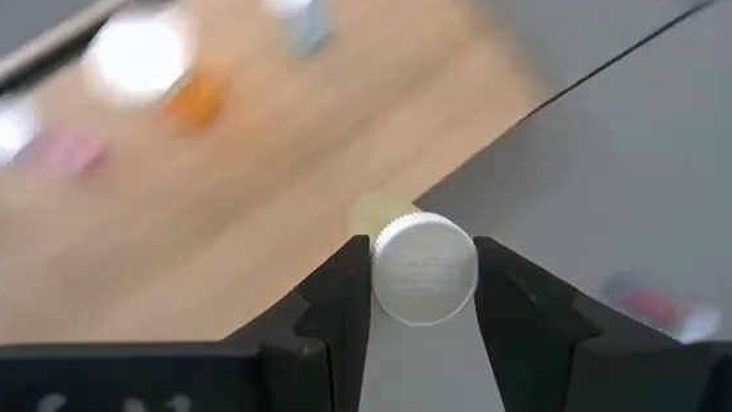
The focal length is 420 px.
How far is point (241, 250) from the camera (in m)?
0.257
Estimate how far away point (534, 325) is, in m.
0.070
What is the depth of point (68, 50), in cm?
28.5
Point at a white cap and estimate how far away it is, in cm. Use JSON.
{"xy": [422, 267], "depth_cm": 9.5}
